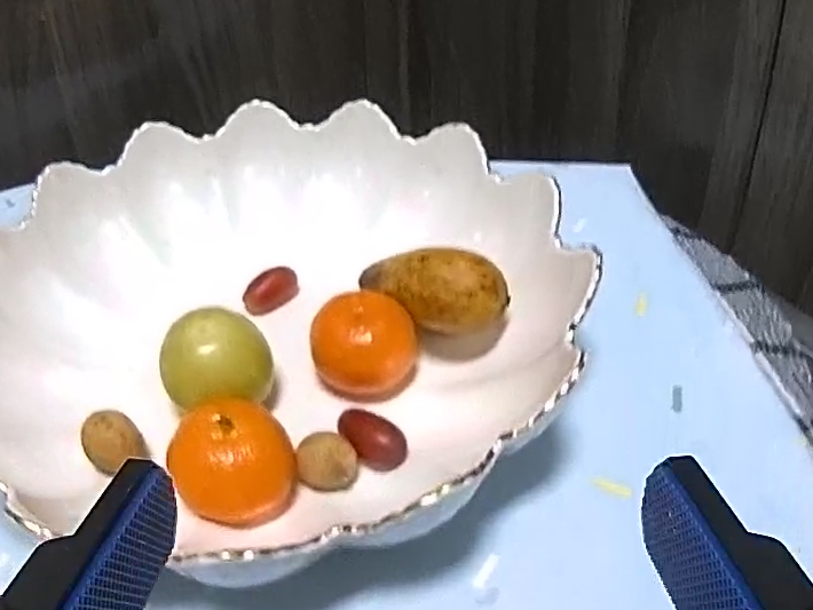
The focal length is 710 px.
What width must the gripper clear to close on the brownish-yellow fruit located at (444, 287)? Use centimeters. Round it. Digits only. 4
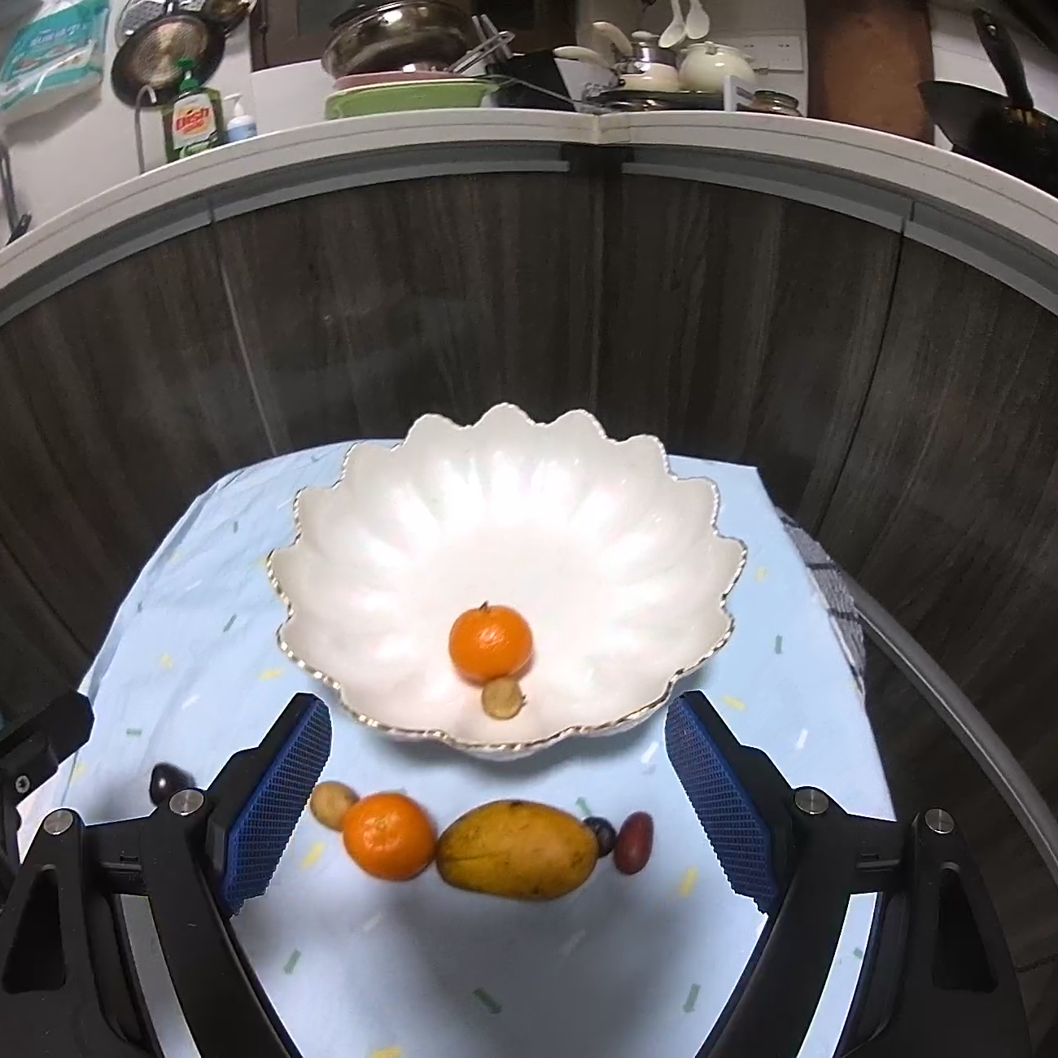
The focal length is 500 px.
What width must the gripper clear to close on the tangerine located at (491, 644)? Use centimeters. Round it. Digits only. 5
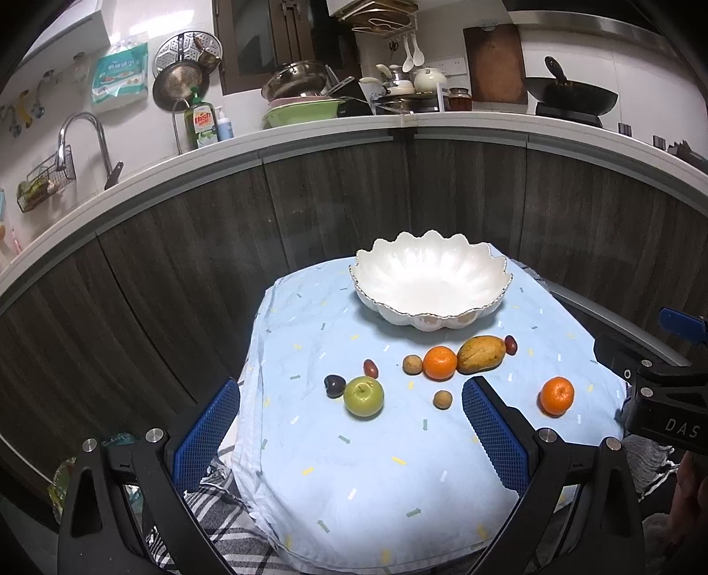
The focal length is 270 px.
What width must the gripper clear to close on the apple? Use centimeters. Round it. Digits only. 5
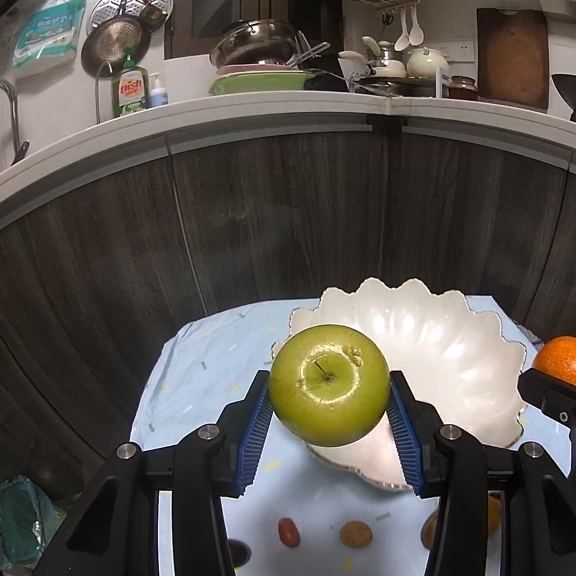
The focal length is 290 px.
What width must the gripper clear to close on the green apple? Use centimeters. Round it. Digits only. 4
